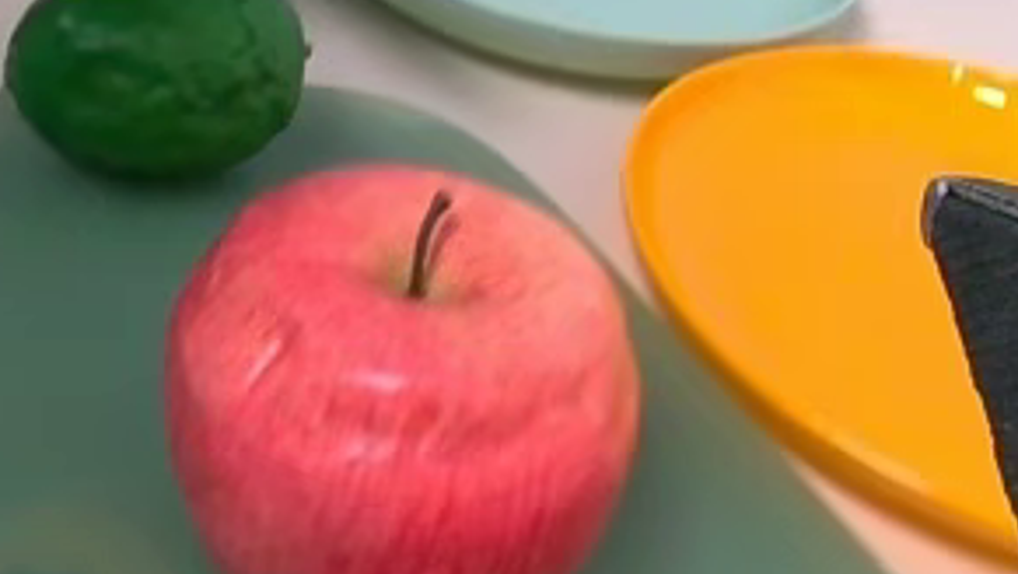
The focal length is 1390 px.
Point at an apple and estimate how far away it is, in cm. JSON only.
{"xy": [407, 390], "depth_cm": 19.6}
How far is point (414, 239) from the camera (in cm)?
22.5
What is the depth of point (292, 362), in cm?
19.9
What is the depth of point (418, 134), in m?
0.369
